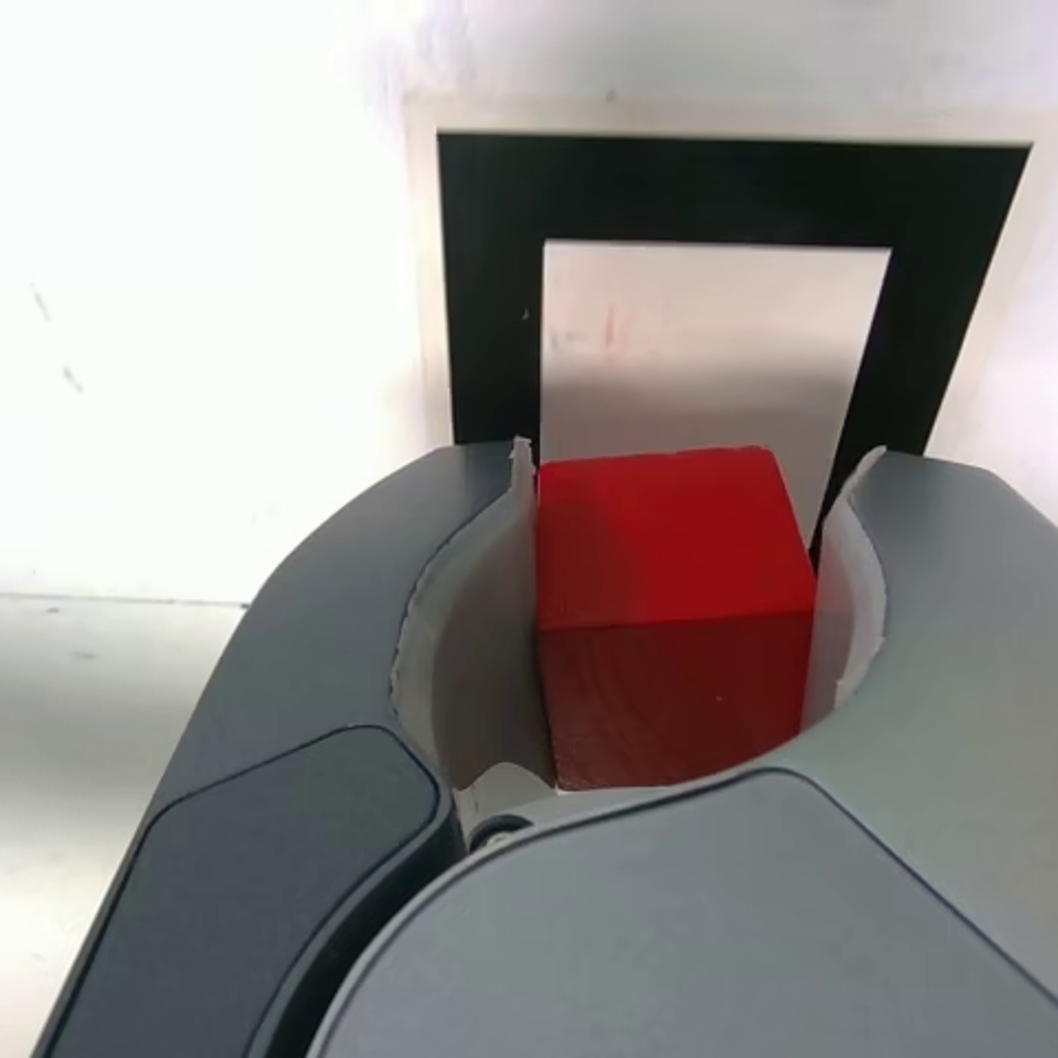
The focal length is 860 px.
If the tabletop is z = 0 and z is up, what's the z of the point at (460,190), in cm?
0.0
